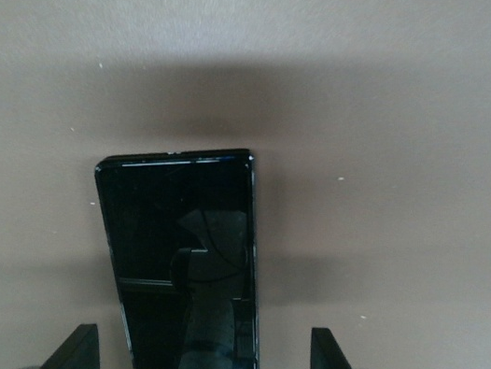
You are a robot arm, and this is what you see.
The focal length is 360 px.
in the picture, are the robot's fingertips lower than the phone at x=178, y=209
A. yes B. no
A.
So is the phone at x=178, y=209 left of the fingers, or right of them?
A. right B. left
B.
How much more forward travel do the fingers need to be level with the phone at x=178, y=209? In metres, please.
0.009 metres
